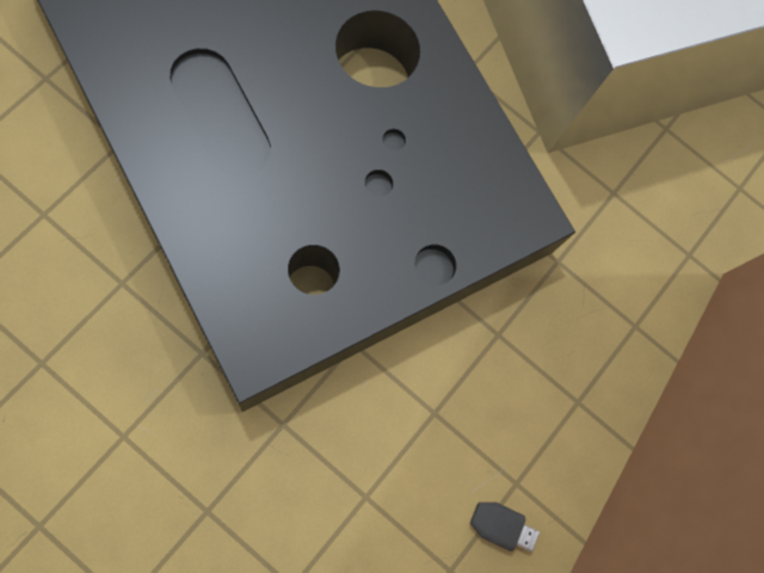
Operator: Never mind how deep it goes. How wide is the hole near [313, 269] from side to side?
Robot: 1.9cm
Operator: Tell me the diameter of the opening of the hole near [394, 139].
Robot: 0.9cm
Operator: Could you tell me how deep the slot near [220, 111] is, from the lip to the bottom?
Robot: 0.4cm
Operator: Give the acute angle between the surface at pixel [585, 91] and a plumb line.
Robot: 0 degrees
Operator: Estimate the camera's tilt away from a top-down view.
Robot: 16 degrees
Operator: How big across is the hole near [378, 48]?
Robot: 3.4cm
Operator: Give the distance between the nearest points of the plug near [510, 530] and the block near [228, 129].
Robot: 7.1cm
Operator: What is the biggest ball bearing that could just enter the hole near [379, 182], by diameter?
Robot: 1.1cm
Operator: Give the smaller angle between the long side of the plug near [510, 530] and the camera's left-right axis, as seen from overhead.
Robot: 25 degrees
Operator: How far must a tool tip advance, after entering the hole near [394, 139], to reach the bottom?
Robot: 0.4cm
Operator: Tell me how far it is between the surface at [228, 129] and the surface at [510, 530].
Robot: 18.2cm
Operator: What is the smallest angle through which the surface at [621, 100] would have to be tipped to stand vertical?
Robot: 0 degrees
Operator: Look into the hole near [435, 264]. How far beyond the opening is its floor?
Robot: 0.7cm
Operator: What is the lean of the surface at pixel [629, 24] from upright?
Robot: 90 degrees
